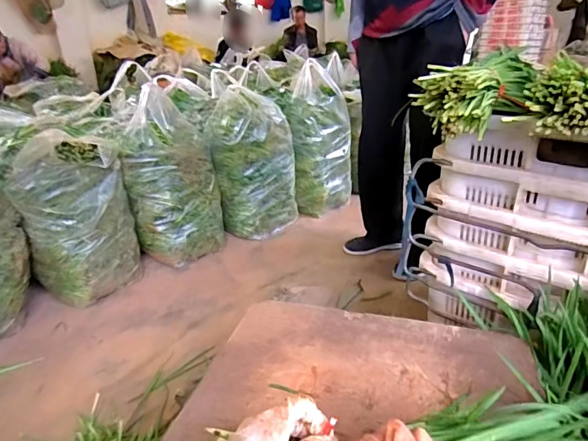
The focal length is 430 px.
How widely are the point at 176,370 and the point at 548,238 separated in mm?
886

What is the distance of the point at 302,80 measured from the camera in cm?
170.5

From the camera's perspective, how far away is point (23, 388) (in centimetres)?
107.6

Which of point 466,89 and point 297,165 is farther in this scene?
point 297,165

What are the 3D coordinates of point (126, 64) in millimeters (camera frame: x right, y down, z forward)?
(-846, -791, 2206)

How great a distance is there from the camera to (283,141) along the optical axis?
64.65 inches

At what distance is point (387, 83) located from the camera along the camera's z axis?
4.201 ft

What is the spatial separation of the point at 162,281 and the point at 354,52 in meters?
0.983

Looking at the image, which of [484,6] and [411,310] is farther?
[411,310]

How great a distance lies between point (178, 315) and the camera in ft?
4.247

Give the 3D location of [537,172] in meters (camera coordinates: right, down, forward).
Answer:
(0.382, -0.075, 0.652)

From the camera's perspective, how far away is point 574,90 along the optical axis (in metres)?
0.504

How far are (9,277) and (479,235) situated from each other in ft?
3.956

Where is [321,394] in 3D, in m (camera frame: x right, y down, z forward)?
(0.035, 0.222, 0.543)

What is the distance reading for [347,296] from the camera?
1.166m

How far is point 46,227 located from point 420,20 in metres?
1.180

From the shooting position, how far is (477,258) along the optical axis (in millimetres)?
760

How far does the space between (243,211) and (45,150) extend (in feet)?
2.282

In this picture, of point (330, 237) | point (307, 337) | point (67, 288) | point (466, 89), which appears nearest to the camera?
point (466, 89)

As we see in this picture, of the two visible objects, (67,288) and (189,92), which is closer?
(67,288)

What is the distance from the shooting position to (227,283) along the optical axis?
1450 millimetres

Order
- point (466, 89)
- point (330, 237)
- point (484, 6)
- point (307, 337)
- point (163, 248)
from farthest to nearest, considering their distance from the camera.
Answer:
1. point (330, 237)
2. point (163, 248)
3. point (484, 6)
4. point (307, 337)
5. point (466, 89)

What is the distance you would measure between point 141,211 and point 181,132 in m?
0.295
